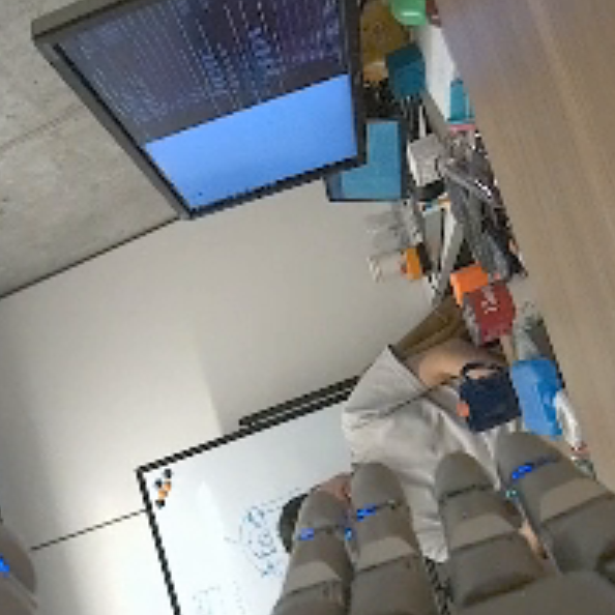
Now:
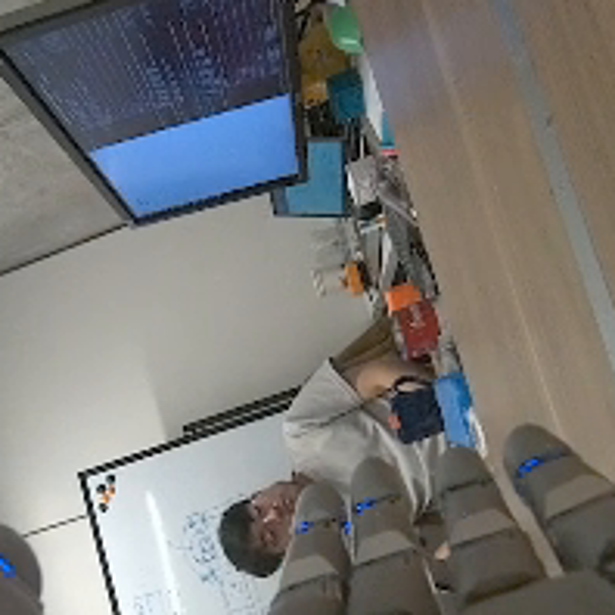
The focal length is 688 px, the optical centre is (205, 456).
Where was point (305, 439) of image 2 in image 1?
[366, 430]
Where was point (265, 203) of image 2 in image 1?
[320, 189]
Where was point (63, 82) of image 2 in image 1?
[119, 75]
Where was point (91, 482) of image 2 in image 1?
[148, 478]
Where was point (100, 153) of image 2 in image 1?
[155, 146]
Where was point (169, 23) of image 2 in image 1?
[225, 6]
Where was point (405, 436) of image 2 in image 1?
[474, 424]
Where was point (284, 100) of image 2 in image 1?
[342, 81]
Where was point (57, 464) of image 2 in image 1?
[114, 460]
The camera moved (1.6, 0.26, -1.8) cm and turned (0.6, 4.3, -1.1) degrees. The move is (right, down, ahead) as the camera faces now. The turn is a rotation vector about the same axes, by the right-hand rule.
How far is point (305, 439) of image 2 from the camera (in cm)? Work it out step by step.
In image 1: (366, 430)
Lens distortion: small
Corrected for the turn = (366, 430) rotated by (-0.6, -4.3, 1.1) degrees = (313, 440)
Shift in x = 313 - 305 = 8 px, too small to triangulate
Estimated depth ~ 173.7 cm
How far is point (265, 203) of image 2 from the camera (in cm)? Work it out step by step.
In image 1: (320, 189)
Lens distortion: small, but non-square pixels can throw off triangulation
Estimated depth ~ 242.2 cm
